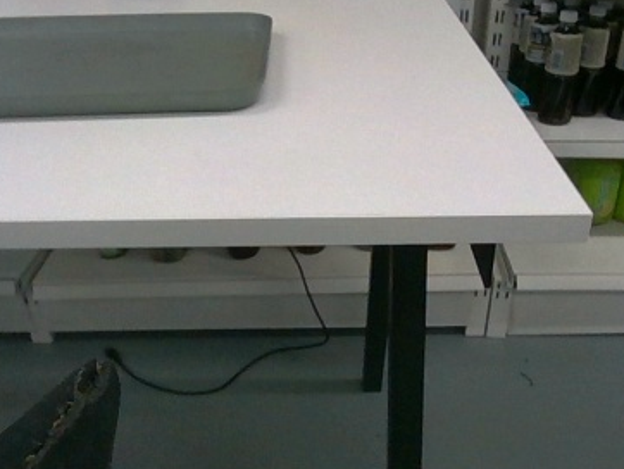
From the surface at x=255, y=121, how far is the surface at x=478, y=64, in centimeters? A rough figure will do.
25 centimeters
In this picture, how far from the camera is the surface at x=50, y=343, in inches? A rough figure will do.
58 inches
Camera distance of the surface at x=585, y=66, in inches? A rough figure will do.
52 inches
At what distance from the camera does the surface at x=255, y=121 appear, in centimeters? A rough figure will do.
55 centimeters
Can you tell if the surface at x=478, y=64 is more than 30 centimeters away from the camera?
yep
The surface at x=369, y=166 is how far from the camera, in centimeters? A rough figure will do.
48 centimeters
